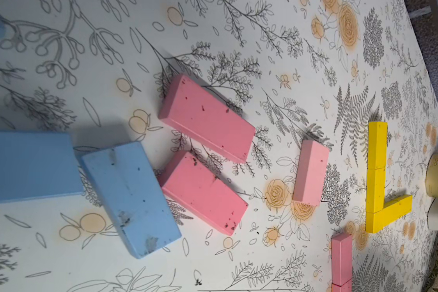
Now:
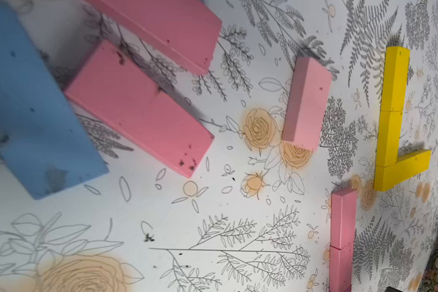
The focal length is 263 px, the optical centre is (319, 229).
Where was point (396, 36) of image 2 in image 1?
[376, 112]
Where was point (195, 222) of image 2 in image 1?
[230, 268]
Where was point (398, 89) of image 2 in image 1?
[380, 152]
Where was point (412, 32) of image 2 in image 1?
[388, 107]
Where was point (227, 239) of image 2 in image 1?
[252, 280]
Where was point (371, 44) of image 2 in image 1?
[356, 122]
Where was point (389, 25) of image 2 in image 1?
[370, 106]
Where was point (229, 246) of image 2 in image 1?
[253, 286]
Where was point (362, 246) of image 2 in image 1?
[359, 282]
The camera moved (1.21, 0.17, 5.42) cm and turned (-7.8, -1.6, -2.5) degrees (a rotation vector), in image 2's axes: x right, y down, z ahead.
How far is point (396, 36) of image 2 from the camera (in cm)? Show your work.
Same point in image 1: (376, 112)
Lens distortion: small, but non-square pixels can throw off triangulation
Depth ≈ 29.5 cm
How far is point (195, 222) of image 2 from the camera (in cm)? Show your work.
Same point in image 1: (230, 268)
Lens distortion: small
With the camera's turn undone = (230, 268) rotated by (7.8, 1.6, 2.5) degrees = (238, 228)
Disparity in x = 238 - 195 = 43 px
Pixels from centre = 238 - 319 = -81 px
Depth = (focal length · move right - pixels from centre · move ahead) / disparity = (263 · 1.21 - (-81) · 5.42) / 43 = (318.23 - (-439.02)) / 43 = 757.25 / 43 = 17.6 cm
